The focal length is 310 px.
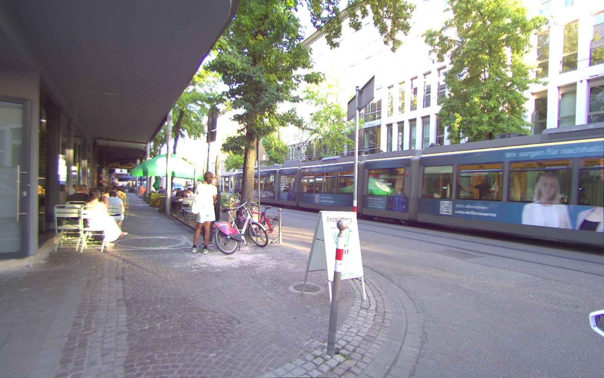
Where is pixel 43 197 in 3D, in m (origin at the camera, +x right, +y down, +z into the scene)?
(-5.68, 0.13, 6.75)

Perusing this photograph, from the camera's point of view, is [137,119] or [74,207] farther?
[137,119]

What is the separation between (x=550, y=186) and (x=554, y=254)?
2.37 m

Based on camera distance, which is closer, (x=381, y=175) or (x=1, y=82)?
(x=1, y=82)

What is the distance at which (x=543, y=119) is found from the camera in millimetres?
18221

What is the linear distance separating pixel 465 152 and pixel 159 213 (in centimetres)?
1330

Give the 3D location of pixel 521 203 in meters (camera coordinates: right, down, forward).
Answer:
(6.79, 0.36, 9.68)

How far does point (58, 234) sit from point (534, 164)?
599 inches

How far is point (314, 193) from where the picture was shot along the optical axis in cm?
1968

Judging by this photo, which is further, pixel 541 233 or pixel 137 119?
pixel 137 119

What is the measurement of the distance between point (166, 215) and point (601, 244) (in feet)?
50.6

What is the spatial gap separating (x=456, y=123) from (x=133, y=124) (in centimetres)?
1556

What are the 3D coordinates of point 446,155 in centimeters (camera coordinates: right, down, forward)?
(547, -134, 1194)

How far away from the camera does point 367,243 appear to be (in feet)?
28.2

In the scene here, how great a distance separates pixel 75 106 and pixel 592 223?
14.9 m

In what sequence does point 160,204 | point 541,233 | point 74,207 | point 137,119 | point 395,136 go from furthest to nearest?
1. point 395,136
2. point 160,204
3. point 137,119
4. point 541,233
5. point 74,207

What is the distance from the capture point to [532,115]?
19.9 m

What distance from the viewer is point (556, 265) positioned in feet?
21.5

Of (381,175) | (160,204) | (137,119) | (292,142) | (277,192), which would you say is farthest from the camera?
(292,142)

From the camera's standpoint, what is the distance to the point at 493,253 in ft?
25.2

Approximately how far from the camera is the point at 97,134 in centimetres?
1478

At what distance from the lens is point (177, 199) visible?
14.3 m

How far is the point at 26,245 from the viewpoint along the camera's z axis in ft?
15.9
